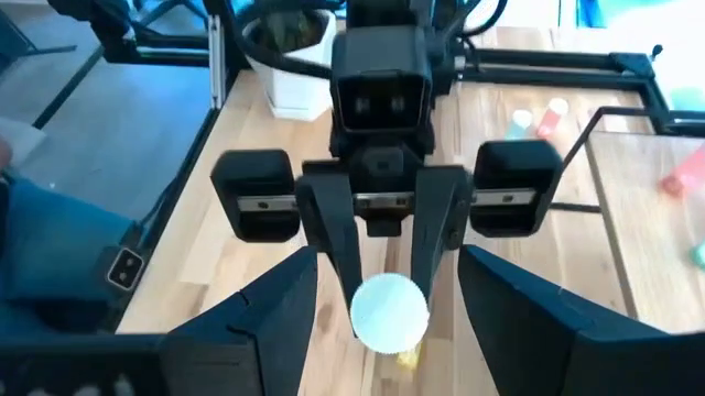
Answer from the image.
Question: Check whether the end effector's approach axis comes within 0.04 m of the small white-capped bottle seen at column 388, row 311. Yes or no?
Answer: Yes

